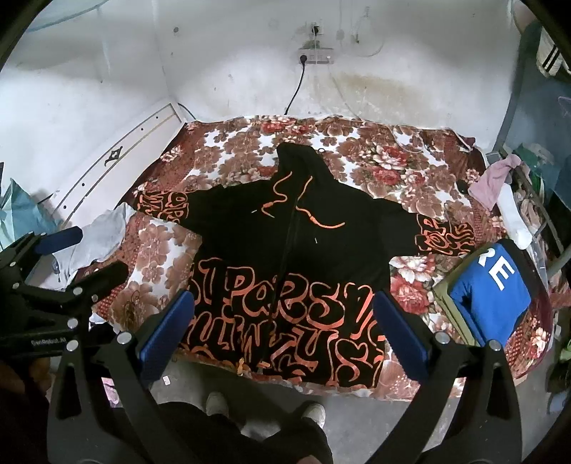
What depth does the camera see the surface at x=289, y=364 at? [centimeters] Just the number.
42.7
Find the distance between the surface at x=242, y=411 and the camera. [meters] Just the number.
0.770
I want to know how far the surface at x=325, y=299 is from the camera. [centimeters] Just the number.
54.1
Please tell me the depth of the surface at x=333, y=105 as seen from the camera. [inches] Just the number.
42.1
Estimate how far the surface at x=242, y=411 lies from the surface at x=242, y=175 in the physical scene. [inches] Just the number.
44.2
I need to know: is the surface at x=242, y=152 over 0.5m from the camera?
Yes
